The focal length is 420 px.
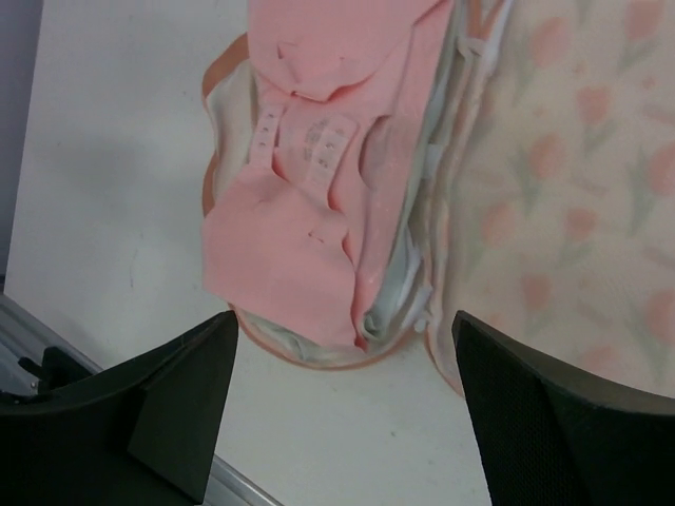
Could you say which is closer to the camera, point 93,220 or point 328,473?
point 328,473

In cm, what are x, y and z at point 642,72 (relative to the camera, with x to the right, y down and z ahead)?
(16.8, -10.6, 23.2)

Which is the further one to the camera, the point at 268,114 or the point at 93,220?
the point at 93,220

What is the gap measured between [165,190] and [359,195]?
0.837 ft

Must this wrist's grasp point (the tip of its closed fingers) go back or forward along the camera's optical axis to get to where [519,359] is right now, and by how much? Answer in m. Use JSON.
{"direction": "back", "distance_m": 0.053}

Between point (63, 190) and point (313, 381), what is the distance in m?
0.405

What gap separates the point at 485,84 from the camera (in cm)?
27.0

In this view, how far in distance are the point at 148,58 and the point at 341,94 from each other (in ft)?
0.920

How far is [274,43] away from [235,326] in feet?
0.743

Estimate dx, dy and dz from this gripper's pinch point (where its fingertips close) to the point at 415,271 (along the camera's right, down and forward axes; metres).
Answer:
(0.047, -0.010, 0.127)

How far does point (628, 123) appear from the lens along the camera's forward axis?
23.6 cm

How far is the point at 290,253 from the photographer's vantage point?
286 millimetres

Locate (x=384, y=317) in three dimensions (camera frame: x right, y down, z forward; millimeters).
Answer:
(25, 38, 274)

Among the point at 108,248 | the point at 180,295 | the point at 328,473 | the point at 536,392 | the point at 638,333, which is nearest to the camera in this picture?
the point at 536,392

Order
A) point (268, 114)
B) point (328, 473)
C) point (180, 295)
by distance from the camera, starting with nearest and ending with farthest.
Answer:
point (268, 114) → point (328, 473) → point (180, 295)

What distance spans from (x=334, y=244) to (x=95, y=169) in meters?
0.362

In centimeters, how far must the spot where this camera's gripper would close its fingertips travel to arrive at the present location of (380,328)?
12.9

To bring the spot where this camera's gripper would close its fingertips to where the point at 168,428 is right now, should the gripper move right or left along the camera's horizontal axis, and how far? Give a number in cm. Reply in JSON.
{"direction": "left", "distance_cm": 3.9}

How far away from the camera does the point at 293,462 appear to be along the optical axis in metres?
0.354

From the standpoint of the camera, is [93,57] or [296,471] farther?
[93,57]

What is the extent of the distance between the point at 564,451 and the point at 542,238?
0.209m

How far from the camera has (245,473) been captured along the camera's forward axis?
1.248 feet

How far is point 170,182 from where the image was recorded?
41.4cm

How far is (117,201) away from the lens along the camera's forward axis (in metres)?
0.456

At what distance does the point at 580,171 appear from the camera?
0.247 m

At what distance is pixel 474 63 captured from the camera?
0.870 ft

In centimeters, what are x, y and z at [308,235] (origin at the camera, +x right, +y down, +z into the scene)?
(-2.5, -1.6, 27.6)
